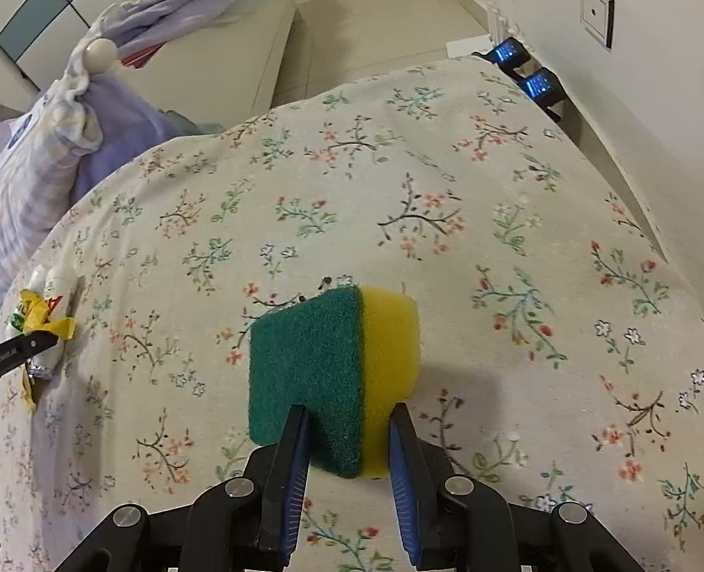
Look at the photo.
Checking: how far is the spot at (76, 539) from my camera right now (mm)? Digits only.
179
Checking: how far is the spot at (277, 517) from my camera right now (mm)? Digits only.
66
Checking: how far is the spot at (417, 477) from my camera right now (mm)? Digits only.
76
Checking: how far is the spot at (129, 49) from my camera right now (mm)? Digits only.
407
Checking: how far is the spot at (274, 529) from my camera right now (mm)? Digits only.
63
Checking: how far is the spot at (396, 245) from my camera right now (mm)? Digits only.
209
